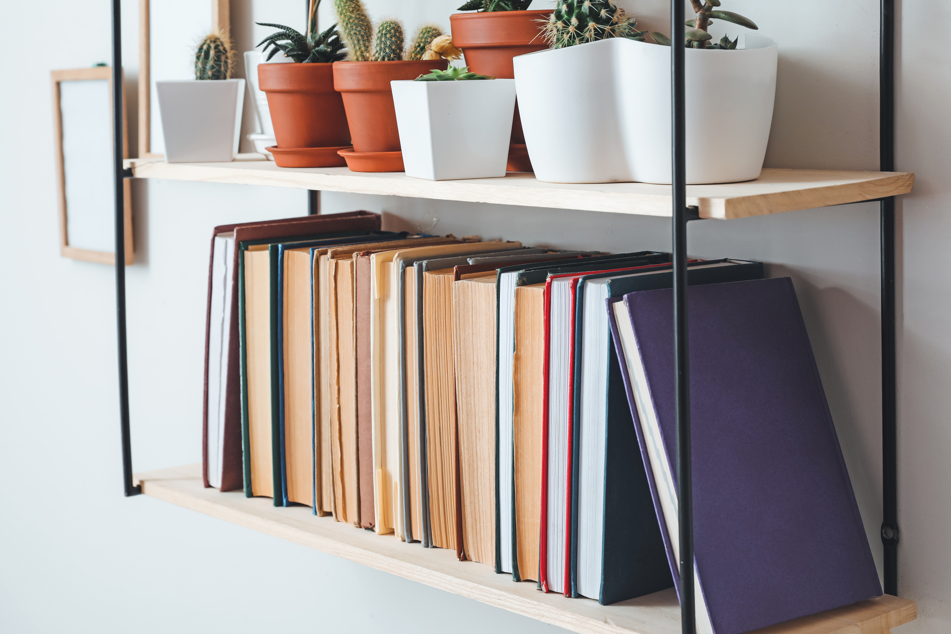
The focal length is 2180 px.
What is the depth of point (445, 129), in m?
1.544
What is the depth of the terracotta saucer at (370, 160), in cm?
162.5
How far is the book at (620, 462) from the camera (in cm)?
150.4
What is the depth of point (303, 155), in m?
1.703
